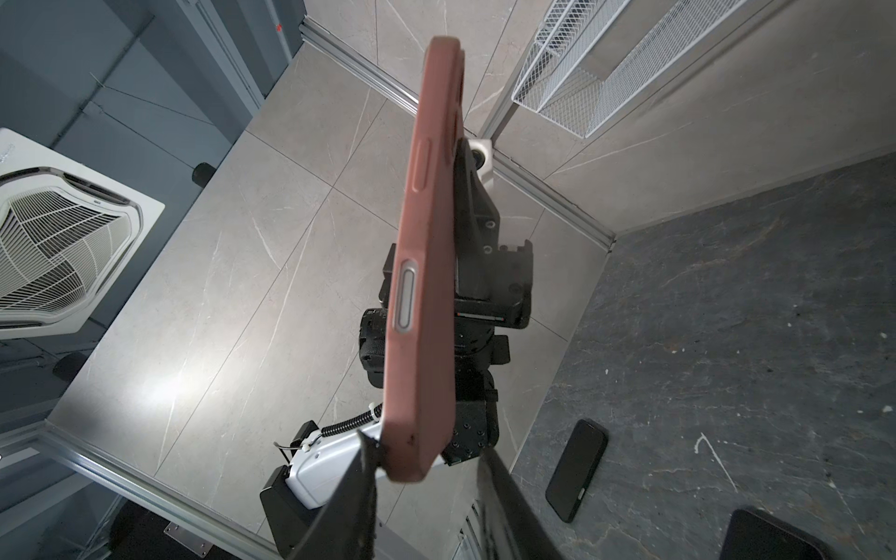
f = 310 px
1. A gripper heading camera-right to come level with the dark phone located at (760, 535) halts here. Which error is this, overshot or stopped short?
stopped short
2. Suppose another picture is butted against this photo's left edge. Is the dark phone nearer that shared border than the opposite edge?
no
